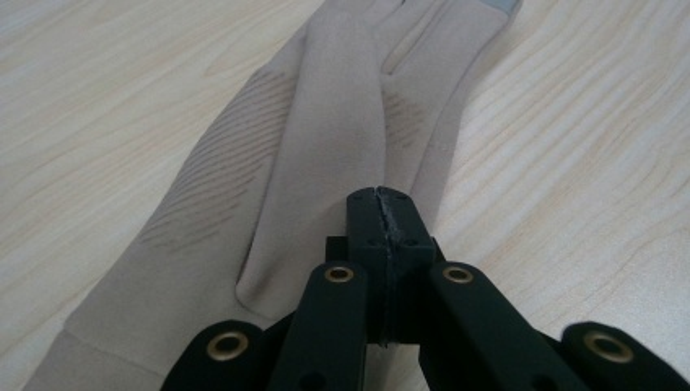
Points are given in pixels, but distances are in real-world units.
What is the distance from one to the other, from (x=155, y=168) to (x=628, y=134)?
17.9cm

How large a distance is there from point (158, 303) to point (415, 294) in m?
0.069

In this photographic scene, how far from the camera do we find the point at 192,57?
0.521ft

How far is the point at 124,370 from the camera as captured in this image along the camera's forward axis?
89 mm

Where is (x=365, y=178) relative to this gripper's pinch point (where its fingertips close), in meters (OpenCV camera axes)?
(-0.003, -0.013, 0.001)

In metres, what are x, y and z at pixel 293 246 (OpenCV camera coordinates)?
(-0.015, 0.015, 0.103)

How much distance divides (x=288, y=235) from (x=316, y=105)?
50mm

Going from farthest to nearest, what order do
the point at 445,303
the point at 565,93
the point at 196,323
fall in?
the point at 565,93, the point at 196,323, the point at 445,303

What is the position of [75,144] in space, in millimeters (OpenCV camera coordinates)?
(-109, -21, 141)

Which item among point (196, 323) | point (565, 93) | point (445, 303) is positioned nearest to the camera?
point (445, 303)

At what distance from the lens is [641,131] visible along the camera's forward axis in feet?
0.431

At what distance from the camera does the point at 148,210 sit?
0.120 m

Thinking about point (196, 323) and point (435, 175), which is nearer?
point (196, 323)

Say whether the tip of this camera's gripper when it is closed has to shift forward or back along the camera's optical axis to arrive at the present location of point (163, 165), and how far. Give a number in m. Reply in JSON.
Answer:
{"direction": "forward", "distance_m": 0.021}

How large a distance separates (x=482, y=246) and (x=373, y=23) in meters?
0.109

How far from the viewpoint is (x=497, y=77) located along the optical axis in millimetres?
145

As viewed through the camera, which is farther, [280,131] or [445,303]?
[280,131]

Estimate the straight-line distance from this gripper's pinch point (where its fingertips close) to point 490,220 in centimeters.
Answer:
4.0

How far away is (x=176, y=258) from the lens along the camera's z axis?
10.0 centimetres

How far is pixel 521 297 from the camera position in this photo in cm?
10.8

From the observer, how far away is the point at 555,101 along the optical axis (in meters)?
0.139

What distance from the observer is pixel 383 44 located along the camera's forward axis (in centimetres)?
15.1

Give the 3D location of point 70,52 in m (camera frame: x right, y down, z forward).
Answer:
(-0.128, -0.067, 0.164)

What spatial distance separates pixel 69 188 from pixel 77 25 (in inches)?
3.68

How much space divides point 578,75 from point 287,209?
13.0cm

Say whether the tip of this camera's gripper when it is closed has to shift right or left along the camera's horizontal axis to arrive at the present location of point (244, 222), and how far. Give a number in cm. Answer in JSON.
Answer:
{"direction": "left", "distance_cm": 4.0}
